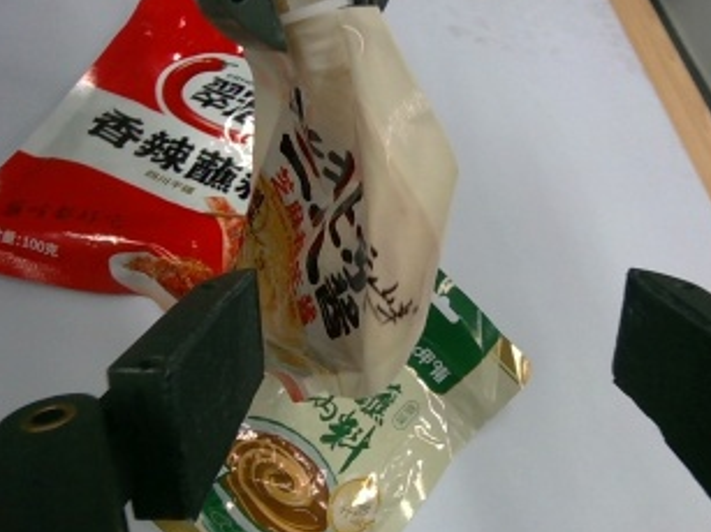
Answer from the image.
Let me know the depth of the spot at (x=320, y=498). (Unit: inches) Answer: It's 9.0 inches away.
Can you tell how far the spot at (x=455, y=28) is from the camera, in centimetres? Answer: That's 39.7 centimetres.
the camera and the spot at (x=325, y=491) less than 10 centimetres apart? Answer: nope
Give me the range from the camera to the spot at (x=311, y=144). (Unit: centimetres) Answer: That's 9.2 centimetres.
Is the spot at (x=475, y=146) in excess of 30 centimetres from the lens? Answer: yep
